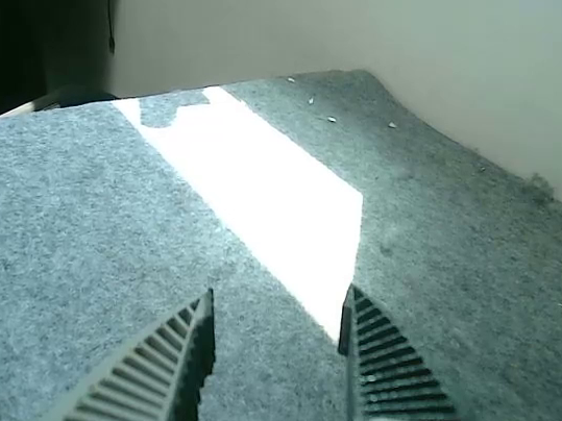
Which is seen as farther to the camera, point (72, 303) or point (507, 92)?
point (507, 92)

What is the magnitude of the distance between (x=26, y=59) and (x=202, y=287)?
1140mm

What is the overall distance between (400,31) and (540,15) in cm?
15.2

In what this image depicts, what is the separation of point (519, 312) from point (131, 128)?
34.0 centimetres

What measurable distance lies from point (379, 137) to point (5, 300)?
0.373 meters

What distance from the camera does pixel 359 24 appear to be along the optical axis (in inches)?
23.32

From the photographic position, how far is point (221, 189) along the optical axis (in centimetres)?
36.9

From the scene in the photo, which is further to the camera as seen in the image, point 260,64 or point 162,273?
point 260,64

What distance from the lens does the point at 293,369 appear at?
0.249 meters

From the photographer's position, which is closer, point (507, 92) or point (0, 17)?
point (507, 92)

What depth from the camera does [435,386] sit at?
90 millimetres

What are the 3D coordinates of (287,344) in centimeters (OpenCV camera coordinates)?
(0.4, 7.5, 26.1)

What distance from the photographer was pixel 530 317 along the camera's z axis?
1.045 ft

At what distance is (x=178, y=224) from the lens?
0.325 metres

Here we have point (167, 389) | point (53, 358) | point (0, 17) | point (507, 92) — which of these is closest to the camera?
point (167, 389)

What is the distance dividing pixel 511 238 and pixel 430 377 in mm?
341

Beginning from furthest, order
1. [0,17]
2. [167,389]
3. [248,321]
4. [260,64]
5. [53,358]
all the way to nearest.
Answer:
1. [0,17]
2. [260,64]
3. [248,321]
4. [53,358]
5. [167,389]

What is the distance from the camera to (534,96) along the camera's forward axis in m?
0.460

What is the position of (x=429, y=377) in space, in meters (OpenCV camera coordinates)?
(0.029, 0.033, 0.092)

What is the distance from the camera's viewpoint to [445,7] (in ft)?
1.649

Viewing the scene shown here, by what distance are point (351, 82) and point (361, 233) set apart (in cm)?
30.3

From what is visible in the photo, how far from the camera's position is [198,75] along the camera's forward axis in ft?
3.013

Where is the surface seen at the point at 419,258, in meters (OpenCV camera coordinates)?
(0.101, 0.036, 0.346)
